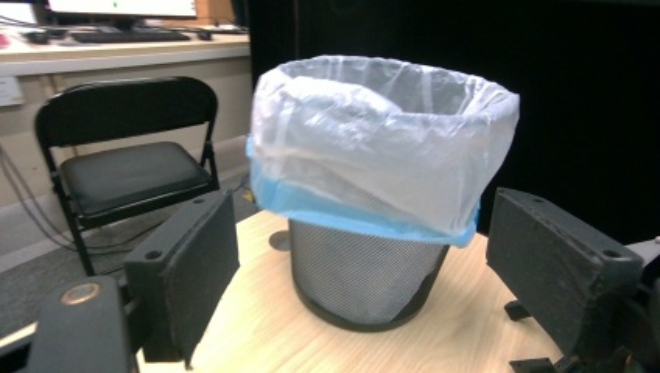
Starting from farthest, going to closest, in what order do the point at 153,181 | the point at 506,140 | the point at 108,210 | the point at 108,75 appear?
the point at 108,75 → the point at 153,181 → the point at 108,210 → the point at 506,140

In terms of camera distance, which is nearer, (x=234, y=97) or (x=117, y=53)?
(x=117, y=53)

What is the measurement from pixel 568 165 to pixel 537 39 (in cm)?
44.7

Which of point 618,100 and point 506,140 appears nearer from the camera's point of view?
point 506,140

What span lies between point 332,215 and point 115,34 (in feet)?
5.237

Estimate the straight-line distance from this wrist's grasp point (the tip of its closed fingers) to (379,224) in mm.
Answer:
184

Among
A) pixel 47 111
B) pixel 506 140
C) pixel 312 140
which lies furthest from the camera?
pixel 47 111

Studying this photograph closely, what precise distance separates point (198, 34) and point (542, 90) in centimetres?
149.7

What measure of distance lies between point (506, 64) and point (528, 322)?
3.409 feet

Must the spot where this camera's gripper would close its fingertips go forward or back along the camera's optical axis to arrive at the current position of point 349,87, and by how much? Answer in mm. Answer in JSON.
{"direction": "forward", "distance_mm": 139}

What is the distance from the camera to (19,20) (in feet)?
4.335

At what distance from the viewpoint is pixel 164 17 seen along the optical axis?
1.602 m

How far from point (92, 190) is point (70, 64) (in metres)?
0.506

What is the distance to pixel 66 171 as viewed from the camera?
107.2 cm

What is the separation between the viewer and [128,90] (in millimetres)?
820

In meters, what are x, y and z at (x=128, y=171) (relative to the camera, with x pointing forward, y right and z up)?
(1.100, -0.657, 0.047)

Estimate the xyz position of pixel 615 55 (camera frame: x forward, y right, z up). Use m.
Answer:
(1.001, 0.860, 0.392)

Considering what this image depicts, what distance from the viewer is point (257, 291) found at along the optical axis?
429 mm

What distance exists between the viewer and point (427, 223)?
11.27 inches

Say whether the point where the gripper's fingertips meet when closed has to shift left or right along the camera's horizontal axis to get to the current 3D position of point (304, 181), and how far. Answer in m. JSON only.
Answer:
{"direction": "left", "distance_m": 0.031}

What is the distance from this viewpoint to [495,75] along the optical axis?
121.5 cm

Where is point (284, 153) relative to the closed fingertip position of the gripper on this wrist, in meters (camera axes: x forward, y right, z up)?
(0.154, -0.046, 0.033)

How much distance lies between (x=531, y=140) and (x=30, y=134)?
1.784m

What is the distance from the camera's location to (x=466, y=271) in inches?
19.48

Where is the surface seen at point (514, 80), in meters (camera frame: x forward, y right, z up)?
(1.185, 0.658, 0.375)

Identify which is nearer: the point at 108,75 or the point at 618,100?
the point at 618,100

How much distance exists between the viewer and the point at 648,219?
110.2cm
